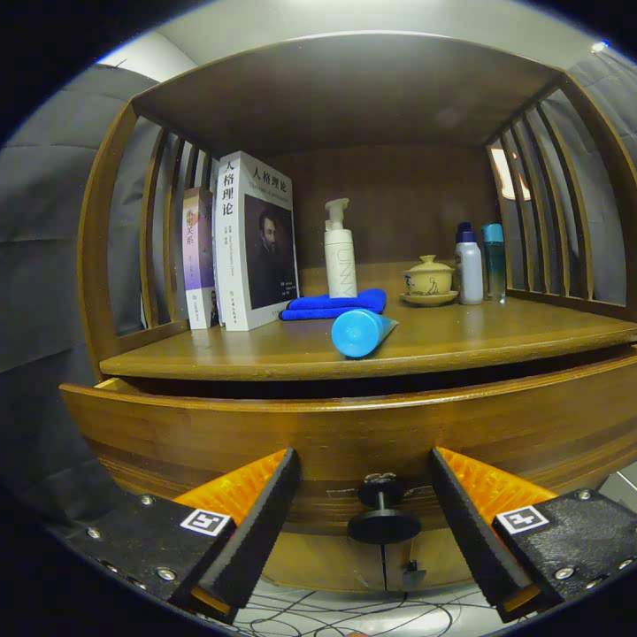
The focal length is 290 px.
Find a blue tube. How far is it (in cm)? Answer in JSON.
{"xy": [362, 331], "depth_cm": 18.4}
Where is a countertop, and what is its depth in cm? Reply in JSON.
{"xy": [479, 341], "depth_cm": 20.8}
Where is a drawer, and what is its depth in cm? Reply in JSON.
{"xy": [372, 424], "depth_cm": 13.7}
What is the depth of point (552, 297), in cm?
34.7
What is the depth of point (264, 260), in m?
0.361
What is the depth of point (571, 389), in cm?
13.4
